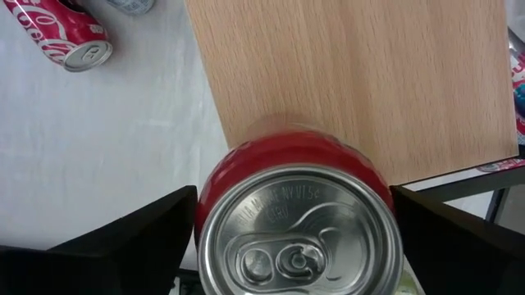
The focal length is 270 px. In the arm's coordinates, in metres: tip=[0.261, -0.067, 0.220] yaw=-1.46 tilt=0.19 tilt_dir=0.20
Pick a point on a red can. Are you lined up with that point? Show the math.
Red can: at (299, 221)
Spot straight below the gripper: (289, 196)
Offset right in the picture ~ 0.001 m
Offset up in the picture ~ 0.005 m (measured in the arm's xy plane; from this camera angle, the point appears below the landing spot)
Picture right, in the arm's axes = (cos(yaw), sin(yaw)) = (cos(-1.46), sin(-1.46)) = (0.111, -0.994)
Picture up, in the arm's axes = (-sin(yaw), cos(yaw)) = (0.994, 0.111)
Move = offset right * picture right + offset up * picture up = 0.001 * (0.111, -0.994) + 0.005 * (0.994, 0.111) = (0.005, 0.000) m
Target = tip + move = (0.261, -0.067) + (0.005, 0.000) = (0.266, -0.067) m
Length of the move = sqrt(0.005**2 + 0.000**2) = 0.005 m
Lined up (within 0.02 m)? 0.005 < 0.02, so yes
